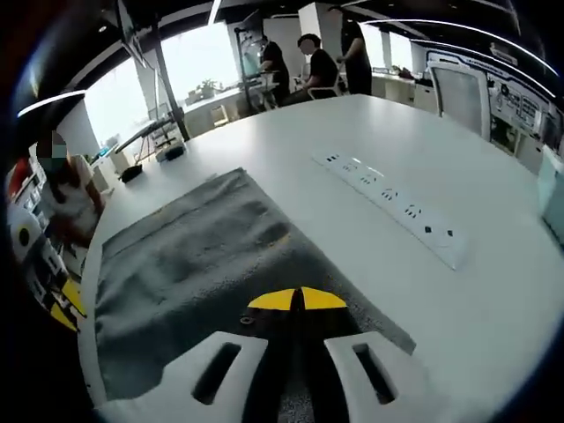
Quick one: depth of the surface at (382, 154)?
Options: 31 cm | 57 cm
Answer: 31 cm
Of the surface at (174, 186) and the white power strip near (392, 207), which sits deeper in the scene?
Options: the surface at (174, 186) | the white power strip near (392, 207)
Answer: the surface at (174, 186)
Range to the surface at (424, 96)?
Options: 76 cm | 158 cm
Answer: 158 cm
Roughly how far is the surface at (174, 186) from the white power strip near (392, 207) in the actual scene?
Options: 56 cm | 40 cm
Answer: 40 cm
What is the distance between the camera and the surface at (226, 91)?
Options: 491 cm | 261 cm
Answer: 261 cm
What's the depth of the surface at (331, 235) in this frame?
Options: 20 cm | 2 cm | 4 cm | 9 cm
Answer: 20 cm
